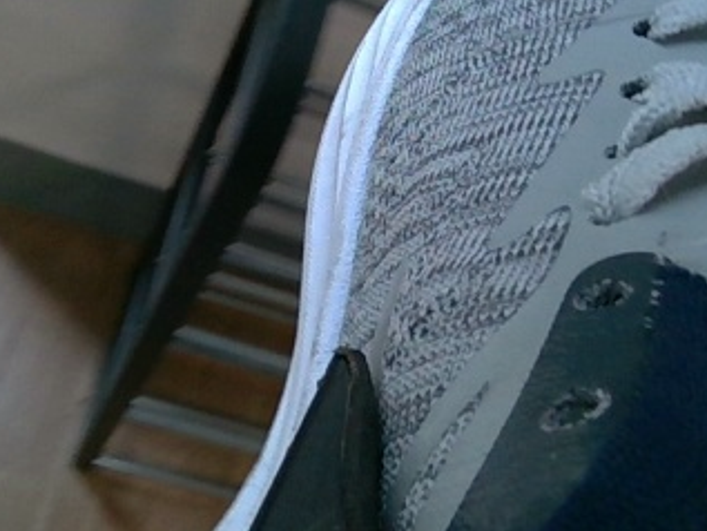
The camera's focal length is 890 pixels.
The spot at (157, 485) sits 0.744 m from the camera.
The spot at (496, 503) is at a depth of 0.065 m.
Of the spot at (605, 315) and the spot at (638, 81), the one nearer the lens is the spot at (605, 315).
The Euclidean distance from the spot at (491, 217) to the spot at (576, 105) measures 0.017 m.
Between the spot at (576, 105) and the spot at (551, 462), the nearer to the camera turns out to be the spot at (551, 462).
